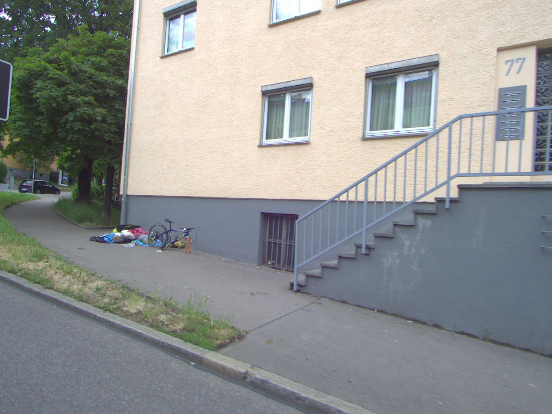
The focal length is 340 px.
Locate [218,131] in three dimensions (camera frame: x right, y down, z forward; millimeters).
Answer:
(-1477, -1853, 8803)

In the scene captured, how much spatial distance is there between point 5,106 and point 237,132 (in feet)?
21.4

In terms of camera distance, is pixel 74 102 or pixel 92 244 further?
pixel 74 102

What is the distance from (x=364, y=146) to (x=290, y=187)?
180 cm

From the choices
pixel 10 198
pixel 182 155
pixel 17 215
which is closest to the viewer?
pixel 182 155

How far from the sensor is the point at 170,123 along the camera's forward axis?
972 centimetres

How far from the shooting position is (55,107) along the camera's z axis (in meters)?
10.1

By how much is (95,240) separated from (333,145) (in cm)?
645

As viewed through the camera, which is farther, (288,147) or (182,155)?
(182,155)

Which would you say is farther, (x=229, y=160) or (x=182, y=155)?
(x=182, y=155)

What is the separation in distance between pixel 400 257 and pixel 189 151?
629 centimetres

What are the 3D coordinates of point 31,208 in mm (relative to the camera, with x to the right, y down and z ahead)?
(-12535, 80, 17444)

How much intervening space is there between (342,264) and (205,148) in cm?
510

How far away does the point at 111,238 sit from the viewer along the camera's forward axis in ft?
29.9

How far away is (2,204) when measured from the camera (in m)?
16.5

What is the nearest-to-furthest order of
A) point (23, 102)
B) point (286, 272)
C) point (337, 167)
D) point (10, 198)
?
point (337, 167) < point (286, 272) < point (23, 102) < point (10, 198)

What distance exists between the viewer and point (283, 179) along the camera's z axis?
25.3 ft

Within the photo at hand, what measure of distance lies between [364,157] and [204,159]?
426cm

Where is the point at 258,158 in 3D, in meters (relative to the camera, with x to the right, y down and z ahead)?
(-0.41, -1.09, 8.06)

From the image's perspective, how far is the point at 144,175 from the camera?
10157 millimetres

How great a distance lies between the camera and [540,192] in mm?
4294

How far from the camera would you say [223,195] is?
336 inches

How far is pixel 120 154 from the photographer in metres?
11.8
